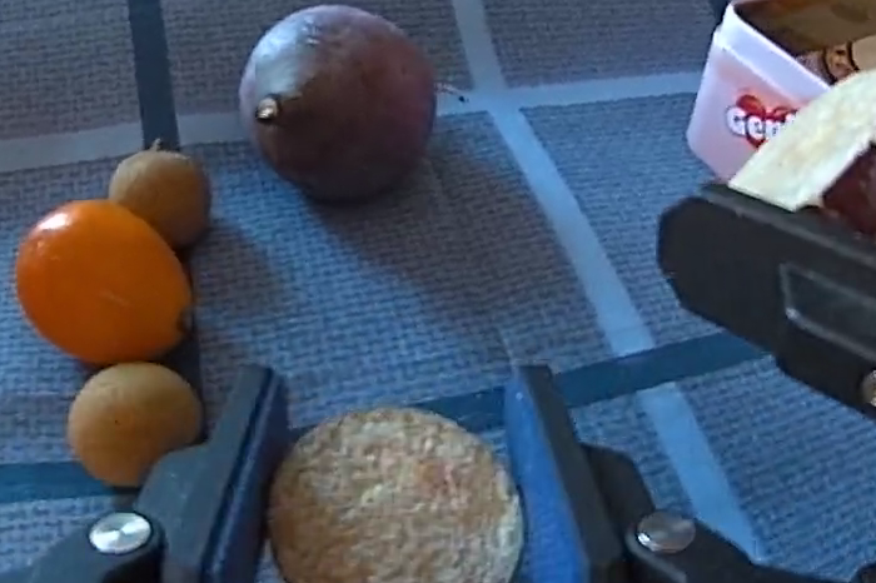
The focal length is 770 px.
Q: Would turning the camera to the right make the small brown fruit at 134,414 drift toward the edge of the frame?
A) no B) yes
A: B
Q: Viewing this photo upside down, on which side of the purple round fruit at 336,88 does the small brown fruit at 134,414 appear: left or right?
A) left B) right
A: B
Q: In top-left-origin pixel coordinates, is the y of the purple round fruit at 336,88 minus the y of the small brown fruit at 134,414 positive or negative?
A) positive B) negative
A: B
